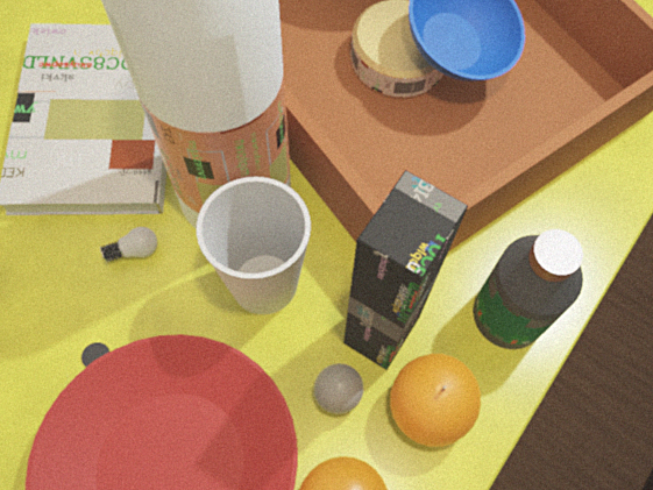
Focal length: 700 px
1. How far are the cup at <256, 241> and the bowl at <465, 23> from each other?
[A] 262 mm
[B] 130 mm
A
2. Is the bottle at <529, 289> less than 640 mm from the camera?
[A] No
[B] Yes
B
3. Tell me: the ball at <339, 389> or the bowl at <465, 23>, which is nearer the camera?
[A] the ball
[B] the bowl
A
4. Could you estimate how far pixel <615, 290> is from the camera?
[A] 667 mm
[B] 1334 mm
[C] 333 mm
B
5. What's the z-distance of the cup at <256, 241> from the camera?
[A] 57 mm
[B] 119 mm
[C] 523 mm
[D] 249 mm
C
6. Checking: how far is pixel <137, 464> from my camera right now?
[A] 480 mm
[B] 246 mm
A
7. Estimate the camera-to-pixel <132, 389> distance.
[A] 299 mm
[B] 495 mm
B
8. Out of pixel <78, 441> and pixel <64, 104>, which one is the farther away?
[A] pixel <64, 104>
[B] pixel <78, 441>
A
